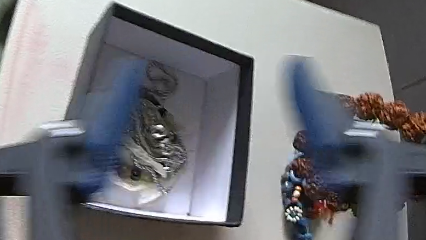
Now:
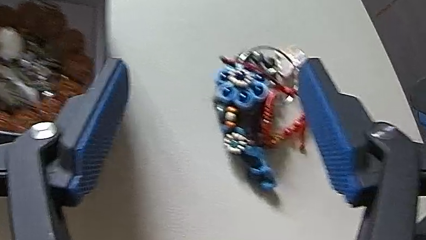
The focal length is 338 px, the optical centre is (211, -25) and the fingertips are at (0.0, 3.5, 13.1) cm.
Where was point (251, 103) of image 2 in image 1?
[314, 186]
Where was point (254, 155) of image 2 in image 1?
[303, 224]
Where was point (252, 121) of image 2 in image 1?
[307, 198]
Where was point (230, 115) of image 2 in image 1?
[296, 192]
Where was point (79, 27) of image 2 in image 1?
[189, 97]
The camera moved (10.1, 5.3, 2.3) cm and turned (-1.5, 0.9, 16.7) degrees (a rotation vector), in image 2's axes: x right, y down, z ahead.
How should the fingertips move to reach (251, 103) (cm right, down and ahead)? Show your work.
Same point in image 1: (314, 186)
Lens distortion: too large to triangulate
Depth ≈ 21.8 cm
Right of the camera ≈ 2.8 cm
Down from the camera ≈ 8.7 cm
From the fingertips = (right, down, depth) - fingertips = (2.8, 8.7, 21.8) - (0.0, 3.5, 13.1) = (2.8, 5.2, 8.7) cm
Would closing now pinch that exact spot? no
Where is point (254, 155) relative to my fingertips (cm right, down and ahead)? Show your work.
Same point in image 1: (303, 224)
Lens distortion: too large to triangulate
Depth ≈ 20.1 cm
Right of the camera ≈ 2.8 cm
Down from the camera ≈ 11.9 cm
From the fingertips = (right, down, depth) - fingertips = (2.8, 11.9, 20.1) - (0.0, 3.5, 13.1) = (2.8, 8.4, 7.0) cm
Would closing now pinch that exact spot? no
